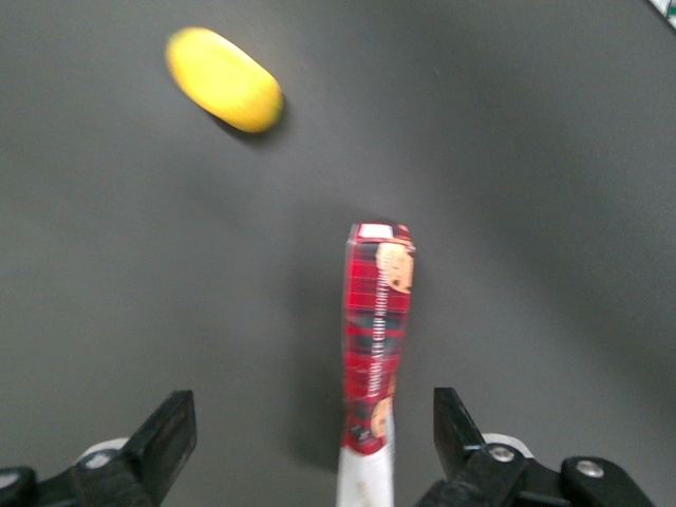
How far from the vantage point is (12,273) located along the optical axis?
0.359 meters

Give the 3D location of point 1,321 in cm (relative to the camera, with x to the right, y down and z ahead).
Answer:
(-30.6, 5.6, 36.8)

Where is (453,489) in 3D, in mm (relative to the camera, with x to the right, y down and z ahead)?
(23, 47, 84)

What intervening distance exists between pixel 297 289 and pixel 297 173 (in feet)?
0.332

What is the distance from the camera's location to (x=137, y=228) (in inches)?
13.92

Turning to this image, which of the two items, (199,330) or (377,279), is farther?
(199,330)

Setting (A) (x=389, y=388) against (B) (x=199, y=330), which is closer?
(A) (x=389, y=388)

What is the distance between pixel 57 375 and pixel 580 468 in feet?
1.424

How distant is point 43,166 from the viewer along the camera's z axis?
0.342 m

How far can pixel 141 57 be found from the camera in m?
0.327

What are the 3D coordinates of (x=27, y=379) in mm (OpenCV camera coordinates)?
(-292, 113, 381)

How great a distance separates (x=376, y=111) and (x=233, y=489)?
0.378m

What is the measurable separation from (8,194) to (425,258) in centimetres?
36.0

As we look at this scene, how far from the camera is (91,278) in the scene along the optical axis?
0.362m

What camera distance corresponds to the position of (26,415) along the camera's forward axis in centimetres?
38.8

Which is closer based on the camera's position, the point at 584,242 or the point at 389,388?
the point at 389,388

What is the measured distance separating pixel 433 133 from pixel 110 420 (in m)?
0.398

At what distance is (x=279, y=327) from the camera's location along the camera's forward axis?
0.371 metres

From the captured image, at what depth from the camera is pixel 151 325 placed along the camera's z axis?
37.0 centimetres

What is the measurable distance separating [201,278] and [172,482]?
0.249m

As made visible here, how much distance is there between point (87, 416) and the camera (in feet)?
1.275
